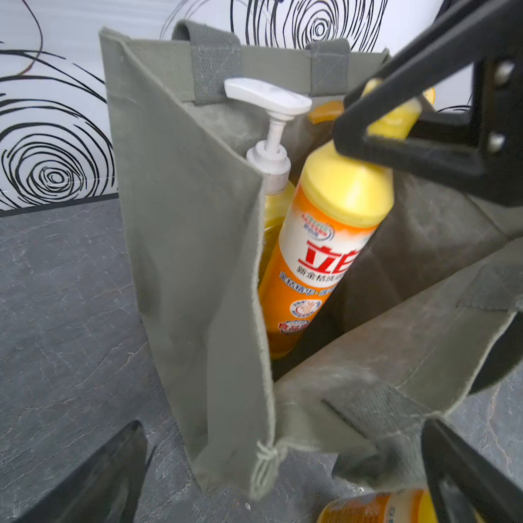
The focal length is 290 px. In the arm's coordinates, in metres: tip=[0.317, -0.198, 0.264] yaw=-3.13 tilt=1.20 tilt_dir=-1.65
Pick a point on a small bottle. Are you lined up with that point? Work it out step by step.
Small bottle: pixel (283, 104)
Spot straight below the gripper: (219, 500)
Offset right in the image ≈ -0.006 m, ignoring height (the point only appears right of the landing spot because of the viewpoint)
Offset up in the image ≈ 0.168 m
Image right, in the arm's axes = (cos(yaw), sin(yaw)) = (cos(-3.13), sin(-3.13)) = (-1.000, -0.012)
Image up, in the arm's axes = (-sin(yaw), cos(yaw)) = (0.012, -1.000)
Move = offset right × image right + offset up × image up = -0.006 × (-1.000, -0.012) + 0.168 × (0.012, -1.000) = (0.008, -0.168) m
New position = tip + move = (0.317, -0.198) + (0.008, -0.168) = (0.325, -0.366) m
Length of the move = √(0.008² + (-0.168)²) = 0.168 m
Lined up (within 0.02 m)? 0.168 ≥ 0.02, so no
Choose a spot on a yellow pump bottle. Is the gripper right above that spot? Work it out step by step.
Yellow pump bottle: pixel (342, 202)
Spot straight below the gripper: (219, 500)
Offset right in the image ≈ 0.026 m
Offset up in the image ≈ 0.095 m
Image right, in the arm's axes = (cos(yaw), sin(yaw)) = (cos(-3.13), sin(-3.13)) = (-1.000, -0.012)
Image up, in the arm's axes = (-sin(yaw), cos(yaw)) = (0.012, -1.000)
Move = offset right × image right + offset up × image up = 0.026 × (-1.000, -0.012) + 0.095 × (0.012, -1.000) = (-0.025, -0.095) m
New position = tip + move = (0.317, -0.198) + (-0.025, -0.095) = (0.292, -0.293) m
Length of the move = √((-0.025)² + (-0.095)²) = 0.098 m
Lined up (within 0.02 m)? 0.098 ≥ 0.02, so no
